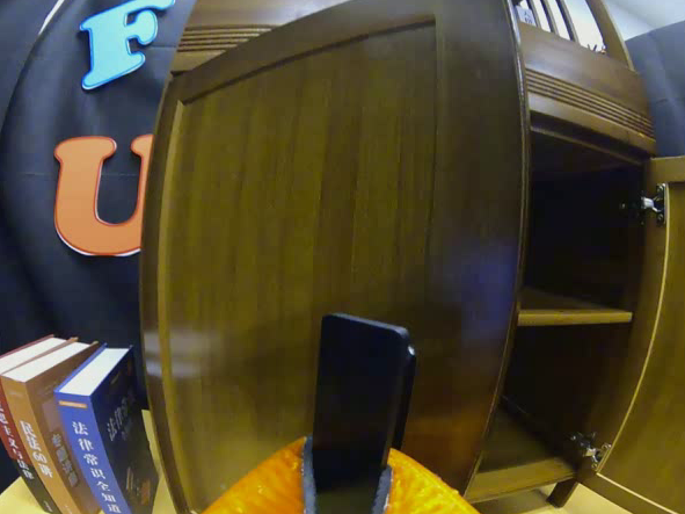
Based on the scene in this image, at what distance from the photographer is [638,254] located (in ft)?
1.14

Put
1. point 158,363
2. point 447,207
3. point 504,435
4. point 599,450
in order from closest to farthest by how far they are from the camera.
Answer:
1. point 447,207
2. point 158,363
3. point 599,450
4. point 504,435

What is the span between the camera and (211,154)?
229 millimetres

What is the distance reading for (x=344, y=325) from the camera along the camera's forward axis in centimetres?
10.0

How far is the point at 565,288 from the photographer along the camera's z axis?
1.643ft

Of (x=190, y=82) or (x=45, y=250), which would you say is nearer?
(x=190, y=82)

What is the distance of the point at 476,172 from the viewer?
119 millimetres

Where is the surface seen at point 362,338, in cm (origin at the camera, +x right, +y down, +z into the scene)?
(0.5, 2.4, 9.6)

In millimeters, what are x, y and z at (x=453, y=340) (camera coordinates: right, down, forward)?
(40, 34, 125)

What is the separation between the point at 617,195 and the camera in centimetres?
38.5

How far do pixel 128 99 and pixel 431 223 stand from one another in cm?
81.4

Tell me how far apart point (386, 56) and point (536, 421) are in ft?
2.10

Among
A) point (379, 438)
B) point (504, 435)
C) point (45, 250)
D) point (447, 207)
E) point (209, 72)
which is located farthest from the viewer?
point (45, 250)

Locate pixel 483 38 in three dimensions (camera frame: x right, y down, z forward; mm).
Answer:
(52, -94, 110)

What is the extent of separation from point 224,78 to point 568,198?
0.52 metres

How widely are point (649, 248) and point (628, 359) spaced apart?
15.4cm

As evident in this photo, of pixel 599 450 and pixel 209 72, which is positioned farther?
pixel 599 450

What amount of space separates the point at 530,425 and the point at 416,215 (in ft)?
1.97

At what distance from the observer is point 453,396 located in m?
0.12

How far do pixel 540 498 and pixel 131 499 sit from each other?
1.987 ft

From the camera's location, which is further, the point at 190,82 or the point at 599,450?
the point at 599,450

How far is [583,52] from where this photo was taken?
0.31 metres

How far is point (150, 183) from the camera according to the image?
10.33 inches
